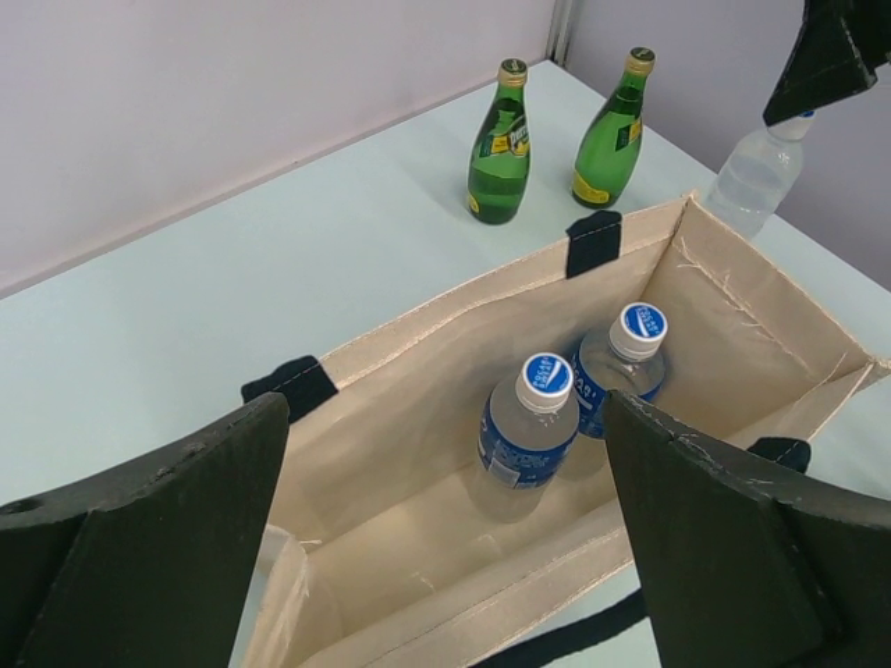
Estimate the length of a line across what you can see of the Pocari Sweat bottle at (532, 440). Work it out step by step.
Actual size ~ 5.7 cm
Edge pixels: (484, 416), (564, 456)
Apparent size = sqrt((564 - 484)**2 + (456 - 416)**2) = 89 px
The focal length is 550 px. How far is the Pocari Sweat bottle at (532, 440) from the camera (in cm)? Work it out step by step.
Depth = focal length * actual size / apparent size = 550 * 5.7 / 89 = 35.2 cm
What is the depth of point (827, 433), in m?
0.525
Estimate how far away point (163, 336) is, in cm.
55.4
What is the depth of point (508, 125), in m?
0.555
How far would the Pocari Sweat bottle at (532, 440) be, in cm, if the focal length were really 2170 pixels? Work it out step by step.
Depth = focal length * actual size / apparent size = 2170 * 5.7 / 89 = 139.0 cm
